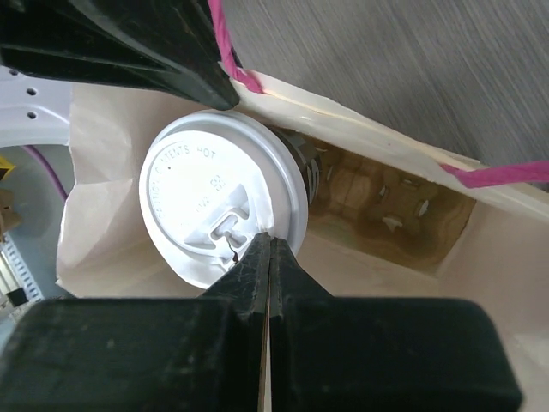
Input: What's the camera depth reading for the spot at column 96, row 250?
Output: 19.2 cm
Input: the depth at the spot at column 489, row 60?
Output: 30.4 cm
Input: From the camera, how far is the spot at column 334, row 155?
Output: 34.0 cm
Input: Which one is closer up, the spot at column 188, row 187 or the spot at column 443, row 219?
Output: the spot at column 188, row 187
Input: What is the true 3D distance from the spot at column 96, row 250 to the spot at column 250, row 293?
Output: 14.5 cm
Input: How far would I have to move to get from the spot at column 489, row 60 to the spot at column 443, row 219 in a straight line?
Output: 15.1 cm
